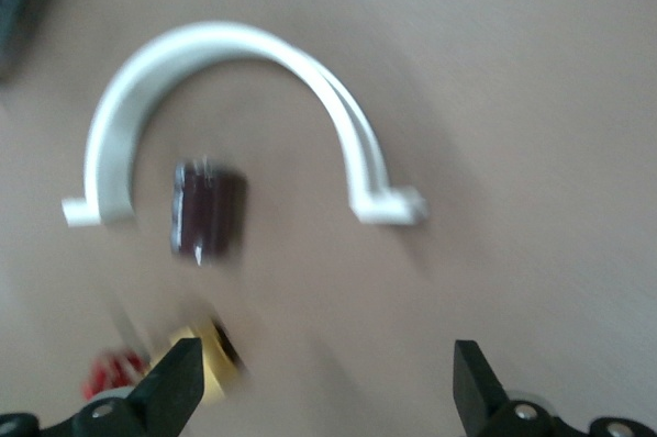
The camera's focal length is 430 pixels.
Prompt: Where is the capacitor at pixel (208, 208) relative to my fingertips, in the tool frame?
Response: left 0.064 m, up 0.055 m, forward 0.055 m

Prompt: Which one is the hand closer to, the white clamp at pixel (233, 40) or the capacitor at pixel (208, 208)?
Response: the capacitor

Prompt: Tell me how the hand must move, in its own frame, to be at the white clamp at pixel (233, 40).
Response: left 0.046 m, up 0.134 m, forward 0.043 m

